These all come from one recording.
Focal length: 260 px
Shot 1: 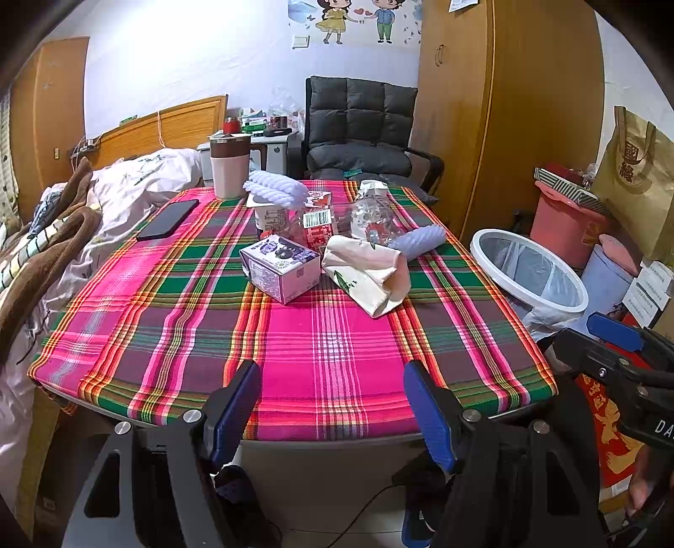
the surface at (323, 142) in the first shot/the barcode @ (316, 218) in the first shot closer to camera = the barcode @ (316, 218) in the first shot
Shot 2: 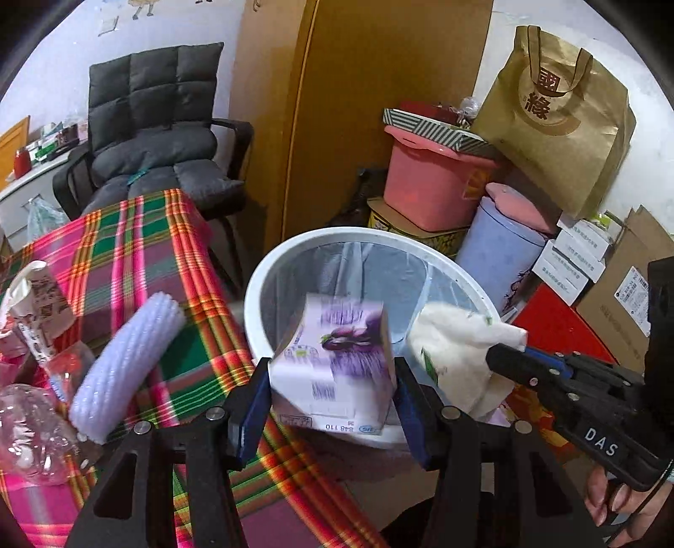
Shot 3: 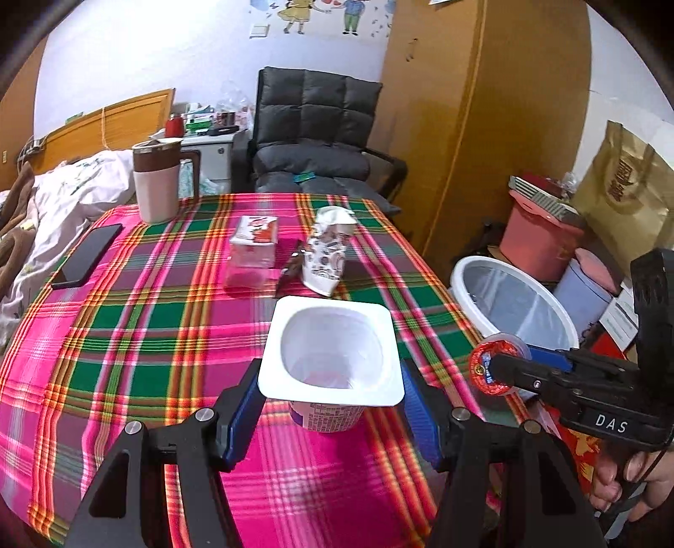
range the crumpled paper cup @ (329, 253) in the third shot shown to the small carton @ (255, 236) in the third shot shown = 3.7 in
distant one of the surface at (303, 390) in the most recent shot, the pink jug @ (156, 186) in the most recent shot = the pink jug @ (156, 186) in the most recent shot
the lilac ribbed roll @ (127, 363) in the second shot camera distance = 4.6 in
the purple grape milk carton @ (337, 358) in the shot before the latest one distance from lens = 4.0 in
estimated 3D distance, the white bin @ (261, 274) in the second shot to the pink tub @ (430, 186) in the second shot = 17.2 in
